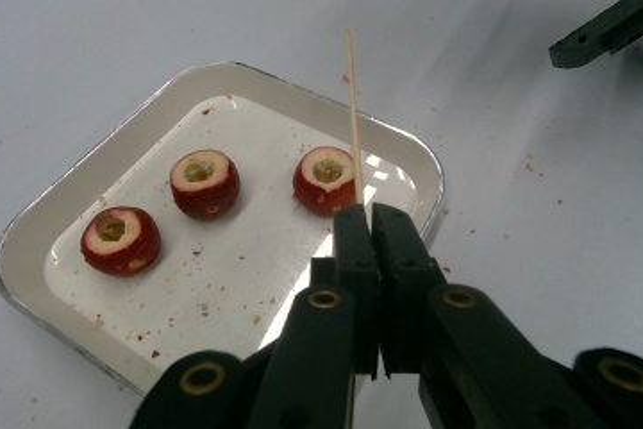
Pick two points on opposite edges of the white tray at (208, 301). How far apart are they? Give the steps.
True span ≈ 15.1 cm
Edge pixels: (89, 357), (281, 81)
Span in the image = √((281 − 89)² + (357 − 81)²) = 336 px
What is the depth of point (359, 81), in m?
0.232
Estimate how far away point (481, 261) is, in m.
0.173
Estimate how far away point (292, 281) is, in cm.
16.3
